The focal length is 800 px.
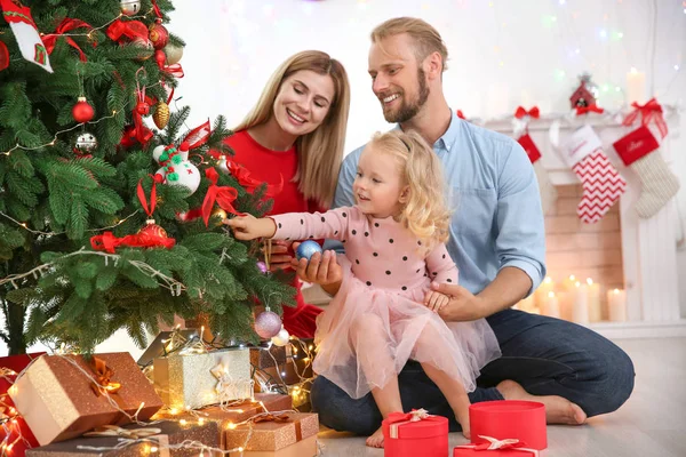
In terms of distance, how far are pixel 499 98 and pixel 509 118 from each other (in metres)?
0.32

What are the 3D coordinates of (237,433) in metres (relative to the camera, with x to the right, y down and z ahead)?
(-0.22, 0.42, 1.64)

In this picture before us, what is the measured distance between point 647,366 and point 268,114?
1.76m

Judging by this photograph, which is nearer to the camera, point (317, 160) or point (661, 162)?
point (317, 160)

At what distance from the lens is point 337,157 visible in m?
2.63

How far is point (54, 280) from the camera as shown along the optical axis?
55.5 inches

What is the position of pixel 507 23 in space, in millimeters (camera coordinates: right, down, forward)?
(986, -1233, 4785)

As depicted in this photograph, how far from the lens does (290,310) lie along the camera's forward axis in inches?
103

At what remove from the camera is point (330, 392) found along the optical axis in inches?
79.7

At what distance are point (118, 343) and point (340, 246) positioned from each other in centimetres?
177

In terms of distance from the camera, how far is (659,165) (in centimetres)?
427

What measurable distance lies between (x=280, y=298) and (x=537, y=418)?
0.63 metres

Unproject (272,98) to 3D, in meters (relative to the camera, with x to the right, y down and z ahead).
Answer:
(-0.24, -0.44, 2.69)

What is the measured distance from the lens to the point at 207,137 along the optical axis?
6.07ft

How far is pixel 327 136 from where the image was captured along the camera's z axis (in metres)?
2.66

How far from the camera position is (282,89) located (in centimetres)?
261

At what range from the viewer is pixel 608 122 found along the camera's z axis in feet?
14.3

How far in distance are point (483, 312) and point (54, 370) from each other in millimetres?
1081

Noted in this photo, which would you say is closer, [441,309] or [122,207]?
[122,207]

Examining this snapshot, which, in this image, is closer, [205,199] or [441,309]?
[205,199]

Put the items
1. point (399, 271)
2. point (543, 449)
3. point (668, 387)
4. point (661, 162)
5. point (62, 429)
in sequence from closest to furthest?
point (62, 429) → point (543, 449) → point (399, 271) → point (668, 387) → point (661, 162)

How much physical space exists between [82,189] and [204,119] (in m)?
3.09

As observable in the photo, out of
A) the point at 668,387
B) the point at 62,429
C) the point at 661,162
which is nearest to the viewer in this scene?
the point at 62,429
